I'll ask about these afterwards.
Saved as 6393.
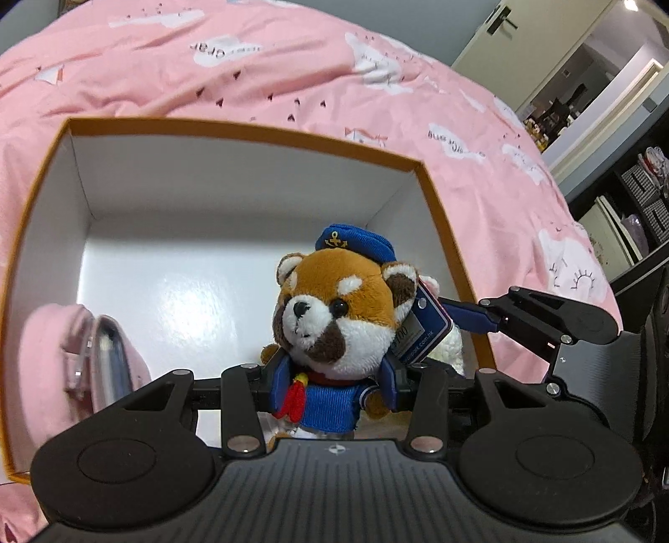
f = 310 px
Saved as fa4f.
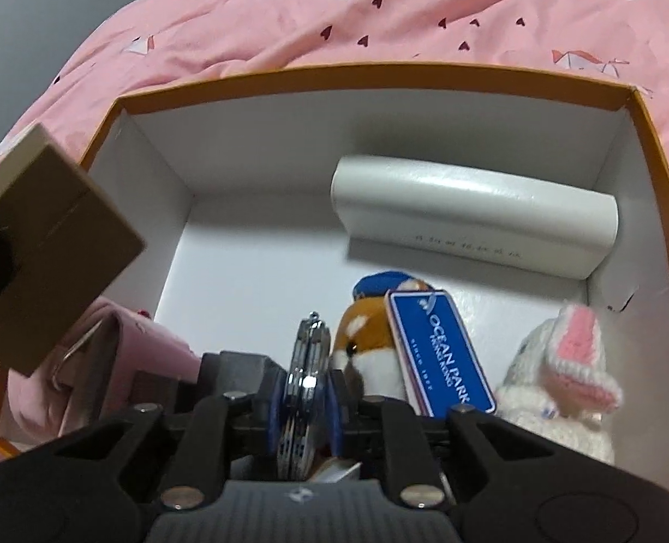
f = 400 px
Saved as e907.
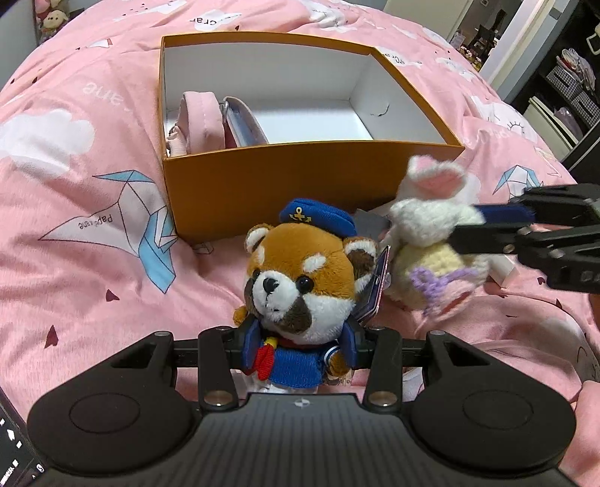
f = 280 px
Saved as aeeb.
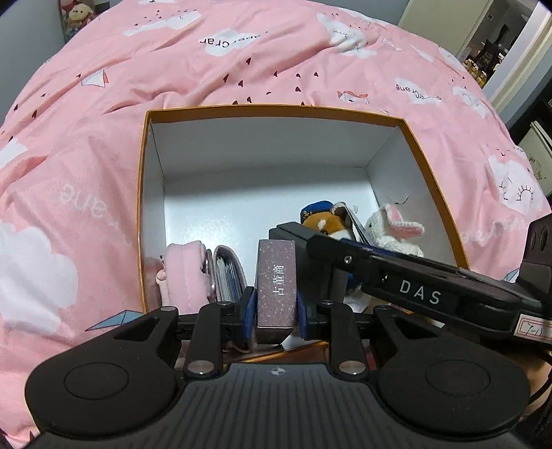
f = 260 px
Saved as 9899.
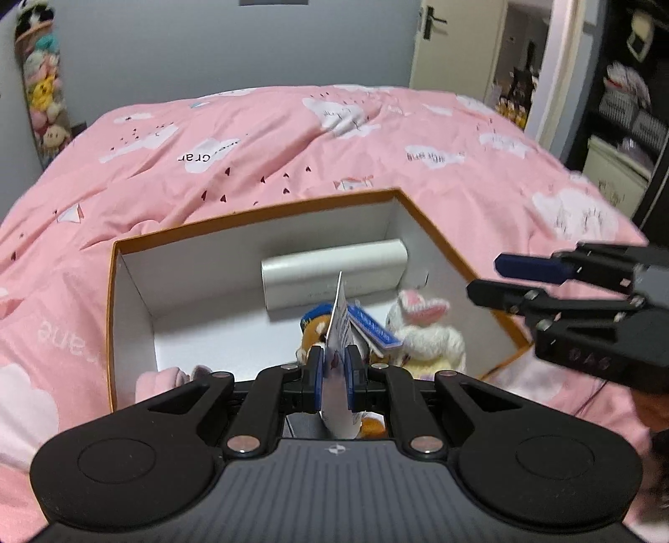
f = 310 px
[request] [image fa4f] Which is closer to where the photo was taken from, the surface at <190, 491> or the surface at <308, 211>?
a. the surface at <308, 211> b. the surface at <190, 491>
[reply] b. the surface at <190, 491>
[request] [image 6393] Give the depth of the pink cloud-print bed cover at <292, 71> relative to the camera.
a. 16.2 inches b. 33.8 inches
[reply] a. 16.2 inches
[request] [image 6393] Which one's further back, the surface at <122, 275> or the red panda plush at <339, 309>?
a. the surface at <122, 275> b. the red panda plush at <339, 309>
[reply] a. the surface at <122, 275>
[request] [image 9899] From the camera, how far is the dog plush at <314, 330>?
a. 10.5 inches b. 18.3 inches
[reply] a. 10.5 inches
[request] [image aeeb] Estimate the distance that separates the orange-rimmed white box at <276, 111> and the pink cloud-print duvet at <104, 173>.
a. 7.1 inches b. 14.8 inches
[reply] a. 7.1 inches
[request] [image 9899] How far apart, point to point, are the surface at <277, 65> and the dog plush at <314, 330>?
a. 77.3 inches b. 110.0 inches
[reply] a. 77.3 inches
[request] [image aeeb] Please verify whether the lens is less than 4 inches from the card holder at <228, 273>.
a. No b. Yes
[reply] a. No
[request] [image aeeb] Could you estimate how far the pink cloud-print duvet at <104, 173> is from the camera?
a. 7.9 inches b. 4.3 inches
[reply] a. 7.9 inches
